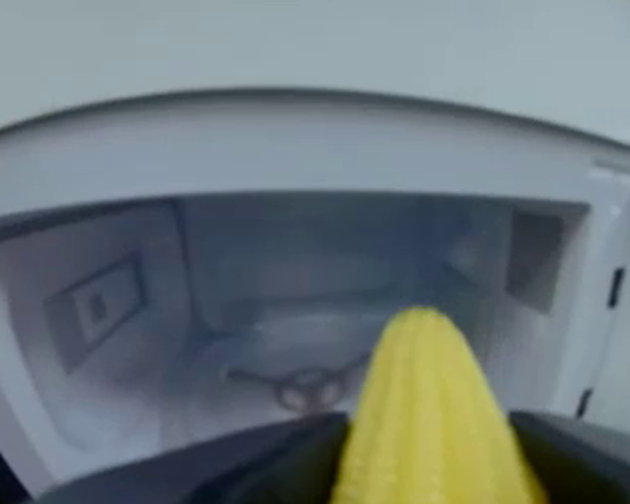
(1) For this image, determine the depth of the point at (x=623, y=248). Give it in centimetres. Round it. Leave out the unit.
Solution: 9
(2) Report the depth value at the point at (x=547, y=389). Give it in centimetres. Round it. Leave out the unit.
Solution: 12
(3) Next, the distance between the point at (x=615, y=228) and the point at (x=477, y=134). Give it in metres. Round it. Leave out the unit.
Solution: 0.09
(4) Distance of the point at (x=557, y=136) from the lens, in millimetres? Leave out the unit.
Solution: 81
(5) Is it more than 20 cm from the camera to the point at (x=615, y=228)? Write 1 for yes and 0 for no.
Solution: 0
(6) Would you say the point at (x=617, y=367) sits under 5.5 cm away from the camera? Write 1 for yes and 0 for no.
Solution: 0
